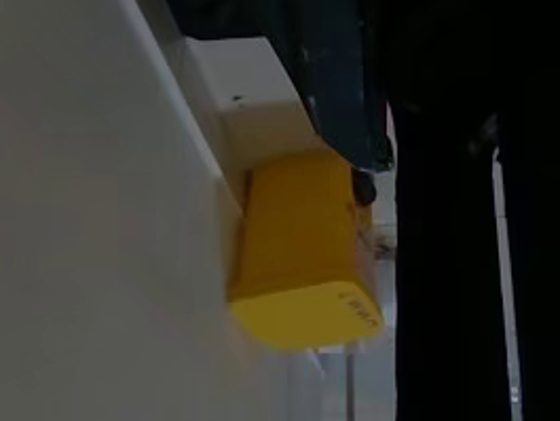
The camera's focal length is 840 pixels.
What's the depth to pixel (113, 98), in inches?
Around 39.4 inches.
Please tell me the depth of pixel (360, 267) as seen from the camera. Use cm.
Around 132.6 centimeters.
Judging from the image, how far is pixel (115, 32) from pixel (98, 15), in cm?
Around 4.1 centimeters.
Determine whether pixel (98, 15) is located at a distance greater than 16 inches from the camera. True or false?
True.
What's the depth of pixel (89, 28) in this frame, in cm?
Around 96.3 centimeters.
